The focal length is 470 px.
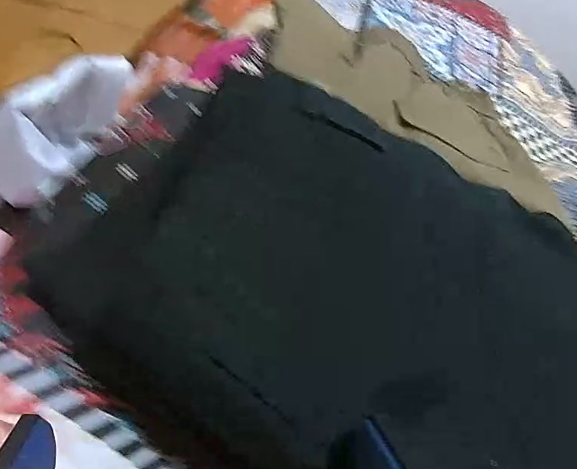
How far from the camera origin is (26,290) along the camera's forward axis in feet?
0.446

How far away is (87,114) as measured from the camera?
33.9 cm

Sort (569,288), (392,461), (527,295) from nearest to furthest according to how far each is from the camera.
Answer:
1. (392,461)
2. (527,295)
3. (569,288)

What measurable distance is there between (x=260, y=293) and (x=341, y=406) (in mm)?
44

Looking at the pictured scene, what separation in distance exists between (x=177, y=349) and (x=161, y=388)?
0.013 meters

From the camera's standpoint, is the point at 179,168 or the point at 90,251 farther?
the point at 179,168

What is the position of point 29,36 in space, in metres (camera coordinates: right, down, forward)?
(-0.240, -0.205, 0.379)

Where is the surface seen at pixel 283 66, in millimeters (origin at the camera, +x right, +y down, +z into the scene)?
(-1, -142, 379)

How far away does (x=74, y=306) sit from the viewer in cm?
13.1

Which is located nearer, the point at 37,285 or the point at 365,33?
the point at 37,285

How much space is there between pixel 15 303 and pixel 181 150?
0.094m

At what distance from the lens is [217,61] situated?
367mm

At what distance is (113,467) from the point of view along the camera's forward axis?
11.7 centimetres

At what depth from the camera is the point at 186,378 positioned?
4.88 inches

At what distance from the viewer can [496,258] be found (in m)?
0.213

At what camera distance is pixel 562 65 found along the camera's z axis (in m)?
1.458

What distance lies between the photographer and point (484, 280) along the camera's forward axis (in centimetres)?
20.0

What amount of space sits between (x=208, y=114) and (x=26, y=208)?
0.207m

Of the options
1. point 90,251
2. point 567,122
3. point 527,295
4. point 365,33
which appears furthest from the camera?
point 567,122

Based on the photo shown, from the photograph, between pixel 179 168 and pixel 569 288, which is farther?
pixel 569 288

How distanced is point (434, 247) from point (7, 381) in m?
0.171

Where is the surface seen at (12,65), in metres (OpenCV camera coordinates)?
(-0.236, -0.161, 0.348)

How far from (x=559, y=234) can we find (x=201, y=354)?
25.5 centimetres
